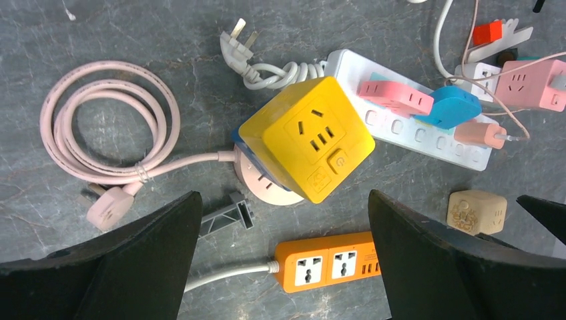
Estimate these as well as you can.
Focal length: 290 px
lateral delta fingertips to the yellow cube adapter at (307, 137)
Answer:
0.014 m right
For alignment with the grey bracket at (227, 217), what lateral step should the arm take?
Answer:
0.059 m left
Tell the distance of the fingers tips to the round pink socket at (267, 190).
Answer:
0.149 m
